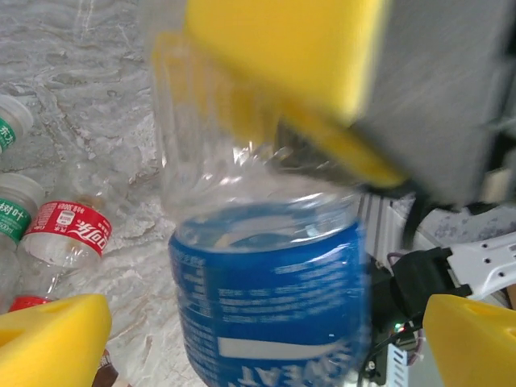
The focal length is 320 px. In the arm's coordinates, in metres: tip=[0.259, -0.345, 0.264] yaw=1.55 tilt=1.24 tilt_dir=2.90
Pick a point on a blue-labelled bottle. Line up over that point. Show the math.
Blue-labelled bottle: at (266, 306)
Where the gripper would land: (266, 313)
Error right in the image ≈ -0.007 m
Error up in the image ≈ -0.004 m
Image right, in the arm's axes = (cos(yaw), sin(yaw)) = (cos(1.55), sin(1.55)) = (0.021, 1.000)
Image up, in the arm's axes = (-sin(yaw), cos(yaw)) = (-1.000, 0.021)
Move = error right × image right + error up × image up = -0.007 × (0.021, 1.000) + (-0.004) × (-1.000, 0.021) = (0.004, -0.007) m
New position = tip + move = (0.259, -0.345) + (0.004, -0.007) = (0.263, -0.352) m
Length of the move = √(0.004² + (-0.007)²) = 0.008 m
Lined up before moving (within 0.02 m)? 0.008 < 0.02, so yes
